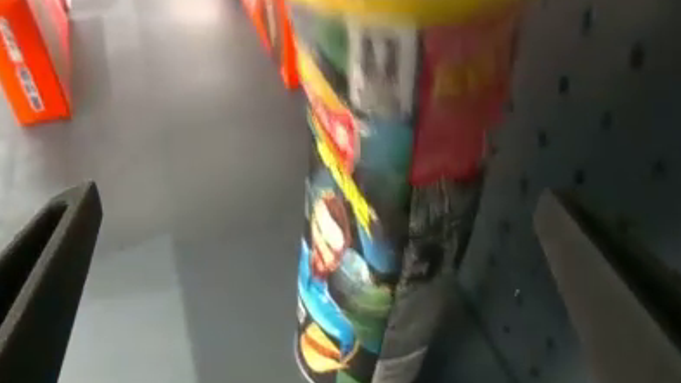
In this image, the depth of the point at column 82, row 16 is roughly 55.5 cm.
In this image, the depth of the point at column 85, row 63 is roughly 49.2 cm.
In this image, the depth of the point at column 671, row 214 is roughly 18.1 cm.
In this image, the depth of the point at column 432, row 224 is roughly 19.2 cm.
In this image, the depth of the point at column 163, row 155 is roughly 40.7 cm.
